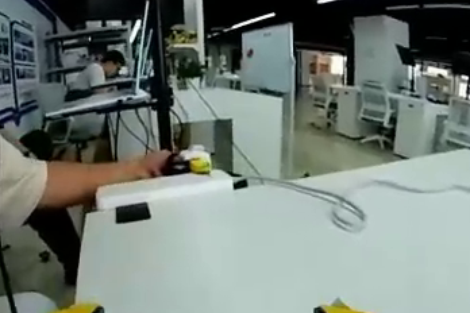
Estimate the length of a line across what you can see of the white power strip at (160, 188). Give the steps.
Physical span ~ 22.2 cm
Opposite edges: (96, 199), (231, 178)
Span in pixels = sqrt((231 - 96)**2 + (199 - 178)**2) = 137 px
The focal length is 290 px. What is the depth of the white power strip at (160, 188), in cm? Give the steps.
Depth = focal length * physical span / span in pixels = 290 * 22.2 / 137 = 47.0 cm
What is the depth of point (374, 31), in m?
4.75
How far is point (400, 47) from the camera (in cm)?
337.4
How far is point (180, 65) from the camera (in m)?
2.98
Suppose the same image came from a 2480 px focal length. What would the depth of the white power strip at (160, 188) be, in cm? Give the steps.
Depth = focal length * physical span / span in pixels = 2480 * 22.2 / 137 = 401.9 cm
